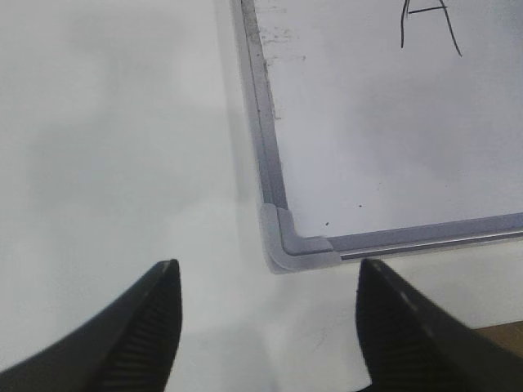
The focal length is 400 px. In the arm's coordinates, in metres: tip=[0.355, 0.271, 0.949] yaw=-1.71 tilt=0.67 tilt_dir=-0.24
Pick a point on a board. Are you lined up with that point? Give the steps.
Board: pixel (304, 247)
Going straight down, the gripper lands at: (246, 299)
Offset right in the picture ≈ 0.038 m
Offset up in the picture ≈ 0.034 m
Picture right, in the arm's axes = (cos(yaw), sin(yaw)) = (cos(-1.71), sin(-1.71)) = (-0.139, -0.990)
Picture up, in the arm's axes = (-sin(yaw), cos(yaw)) = (0.990, -0.139)
Move = offset right × picture right + offset up × picture up = 0.038 × (-0.139, -0.990) + 0.034 × (0.990, -0.139) = (0.028, -0.042) m
Target = tip + move = (0.355, 0.271) + (0.028, -0.042) = (0.383, 0.229) m
Distance to move = √(0.028² + (-0.042)²) = 0.050 m
Lined up (within 0.02 m)? 0.050 ≥ 0.02, so no
